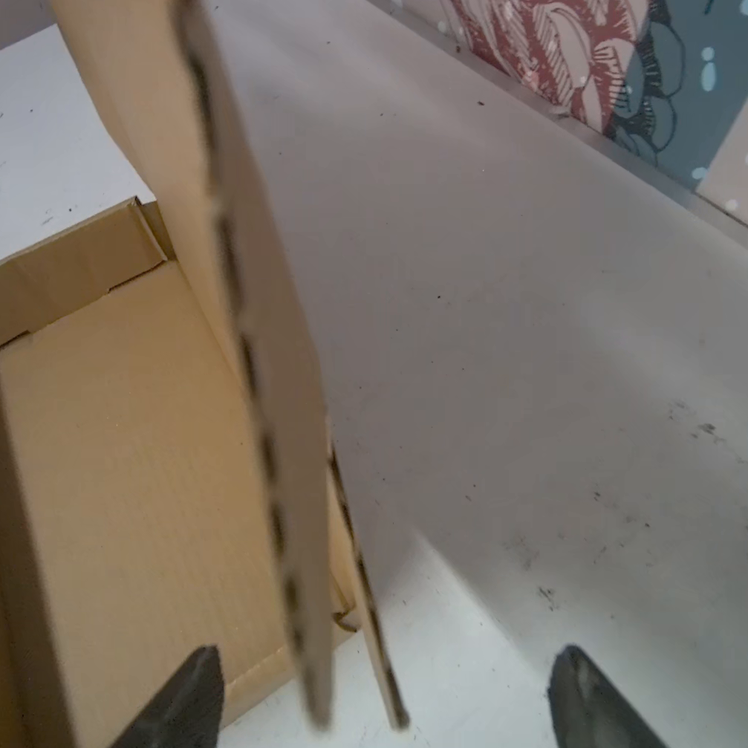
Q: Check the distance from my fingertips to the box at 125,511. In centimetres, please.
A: 24.4 cm
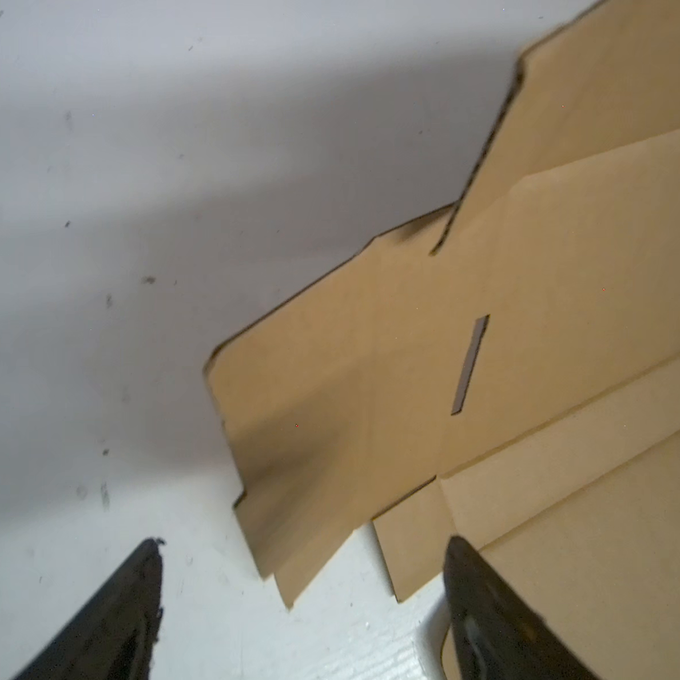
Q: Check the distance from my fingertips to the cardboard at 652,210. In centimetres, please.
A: 15.5 cm
